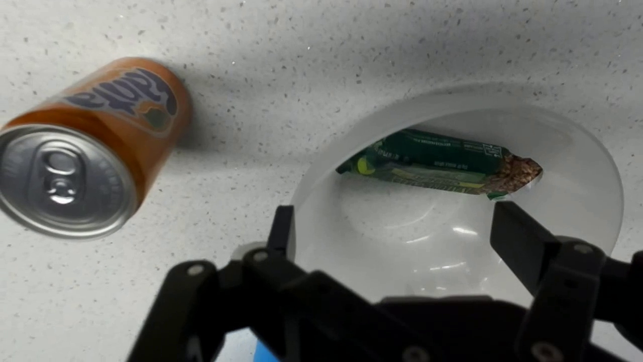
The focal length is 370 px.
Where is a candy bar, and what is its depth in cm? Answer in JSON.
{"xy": [432, 161], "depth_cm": 23.1}
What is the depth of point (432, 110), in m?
0.232
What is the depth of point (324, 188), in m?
0.270
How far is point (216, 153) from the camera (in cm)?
25.8
